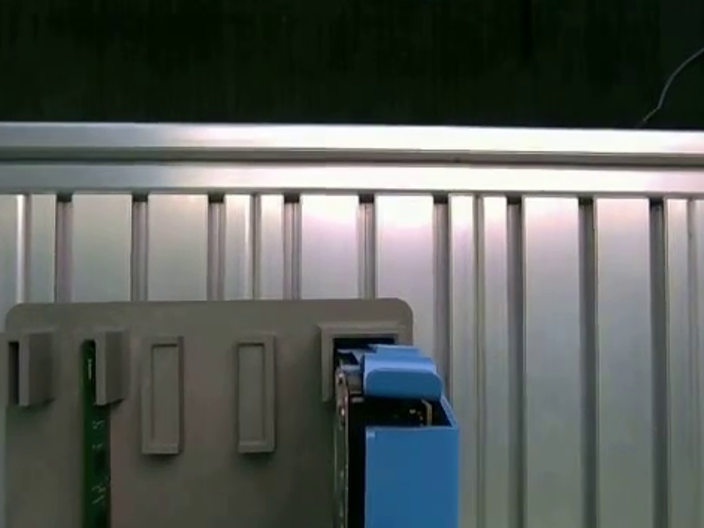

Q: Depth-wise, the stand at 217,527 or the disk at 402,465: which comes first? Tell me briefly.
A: the disk
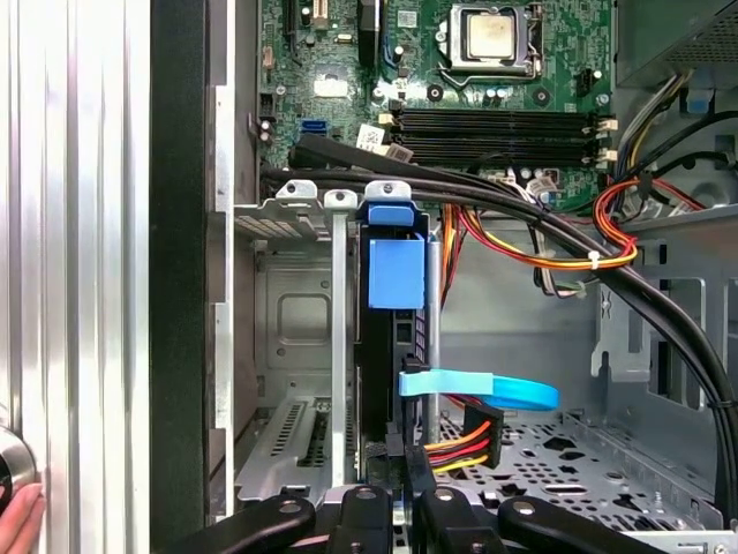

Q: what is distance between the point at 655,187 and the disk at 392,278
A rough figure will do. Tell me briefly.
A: About 233 mm.
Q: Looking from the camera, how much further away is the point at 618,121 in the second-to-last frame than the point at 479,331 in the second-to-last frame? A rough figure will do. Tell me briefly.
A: Roughly 865 mm farther from the camera.
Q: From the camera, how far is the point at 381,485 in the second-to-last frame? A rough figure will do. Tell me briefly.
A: 119 mm.
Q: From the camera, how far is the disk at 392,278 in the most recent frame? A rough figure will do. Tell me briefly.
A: Roughly 171 mm.
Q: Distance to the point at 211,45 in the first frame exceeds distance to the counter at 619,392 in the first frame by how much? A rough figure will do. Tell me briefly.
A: 817 mm behind.
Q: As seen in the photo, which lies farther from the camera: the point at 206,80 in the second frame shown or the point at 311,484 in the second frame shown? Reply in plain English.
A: Looks like the point at 311,484 in the second frame shown.
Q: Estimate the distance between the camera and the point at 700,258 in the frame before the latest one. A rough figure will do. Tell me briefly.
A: 324 mm, roughly.
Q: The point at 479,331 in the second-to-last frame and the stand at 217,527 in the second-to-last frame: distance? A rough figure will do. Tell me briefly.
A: About 170 mm, straight-line.
